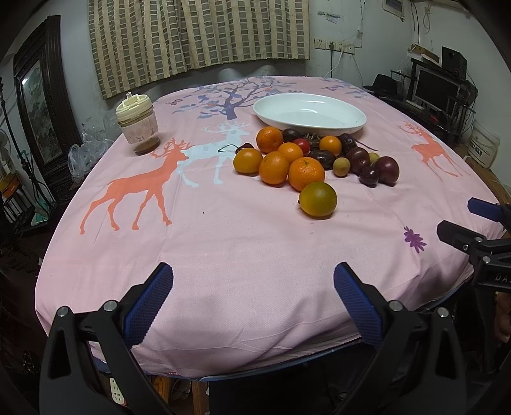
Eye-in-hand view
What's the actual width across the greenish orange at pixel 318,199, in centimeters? 4.0 cm
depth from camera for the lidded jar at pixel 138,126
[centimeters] 31.6 cm
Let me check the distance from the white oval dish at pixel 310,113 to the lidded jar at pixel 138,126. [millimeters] 388 mm
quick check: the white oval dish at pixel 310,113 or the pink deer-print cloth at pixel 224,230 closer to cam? the pink deer-print cloth
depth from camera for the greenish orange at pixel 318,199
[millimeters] 191 mm
